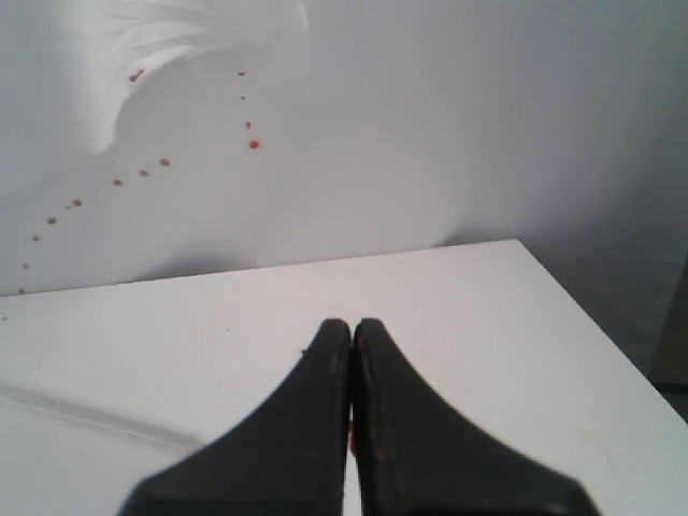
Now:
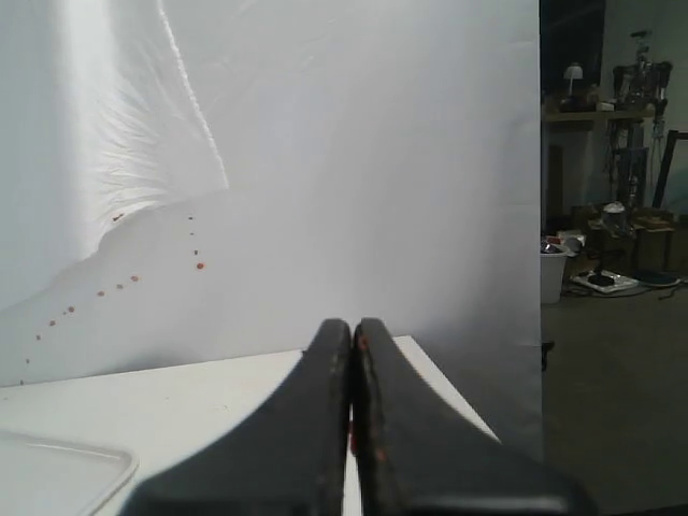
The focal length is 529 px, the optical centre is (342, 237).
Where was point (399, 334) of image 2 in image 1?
[503, 238]
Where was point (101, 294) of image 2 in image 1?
[118, 182]
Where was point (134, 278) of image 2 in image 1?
[164, 162]
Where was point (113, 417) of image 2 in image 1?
[154, 362]
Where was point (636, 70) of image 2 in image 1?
out of view
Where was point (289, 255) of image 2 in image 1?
[381, 134]
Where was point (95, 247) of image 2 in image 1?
[109, 131]
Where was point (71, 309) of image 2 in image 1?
[77, 202]
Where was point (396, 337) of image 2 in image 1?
[502, 242]
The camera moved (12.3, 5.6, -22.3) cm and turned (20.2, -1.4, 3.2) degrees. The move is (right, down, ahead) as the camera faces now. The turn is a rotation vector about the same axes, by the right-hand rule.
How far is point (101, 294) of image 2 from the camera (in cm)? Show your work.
Match in image 1: (118, 182)
Lens distortion: small
With the camera's turn undone = (118, 182) rotated by (-20.2, 1.4, -3.2) degrees = (129, 384)
Shift in y = 384 - 294 = 90 px
Pixels from centre = 384 - 237 = 147 px
Depth = (focal length × move down - pixels from centre × move ahead) / shift = (529 × 5.6 - 147 × (-22.3)) / 90 = (2962.4 - (-3278.1)) / 90 = 6240.5 / 90 = 69.3 cm
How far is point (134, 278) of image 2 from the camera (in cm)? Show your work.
Match in image 1: (164, 162)
Lens distortion: small
With the camera's turn undone = (164, 162) rotated by (-20.2, 1.4, -3.2) degrees = (177, 360)
Shift in y = 360 - 278 = 82 px
Pixels from centre = 360 - 237 = 123 px
Depth = (focal length × move down - pixels from centre × move ahead) / shift = (529 × 5.6 - 123 × (-22.3)) / 82 = (2962.4 - (-2742.9)) / 82 = 5705.3 / 82 = 69.6 cm
